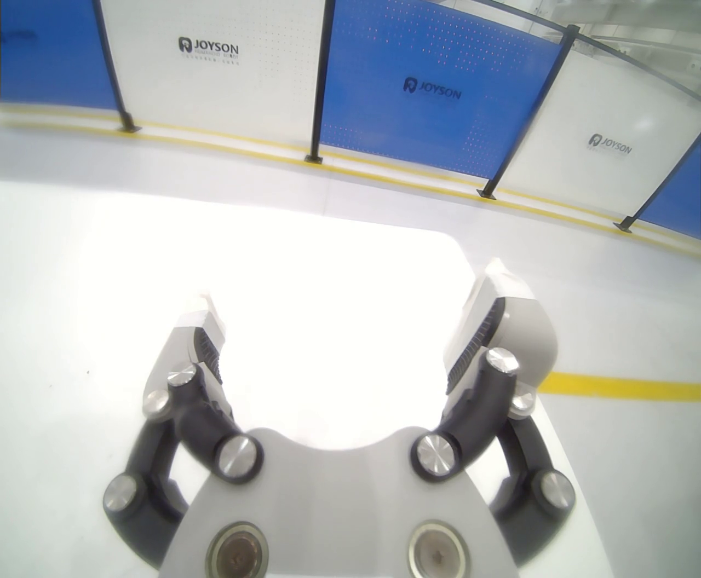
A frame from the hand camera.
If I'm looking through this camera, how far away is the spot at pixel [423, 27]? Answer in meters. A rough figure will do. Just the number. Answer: 1.5
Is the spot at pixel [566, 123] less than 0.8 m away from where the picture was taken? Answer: no
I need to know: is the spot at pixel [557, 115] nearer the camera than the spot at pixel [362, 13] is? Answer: no
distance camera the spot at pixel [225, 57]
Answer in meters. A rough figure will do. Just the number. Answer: 1.6
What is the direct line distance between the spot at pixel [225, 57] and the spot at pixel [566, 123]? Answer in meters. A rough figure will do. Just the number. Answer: 2.4
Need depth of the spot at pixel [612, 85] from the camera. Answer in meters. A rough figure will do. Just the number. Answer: 1.6
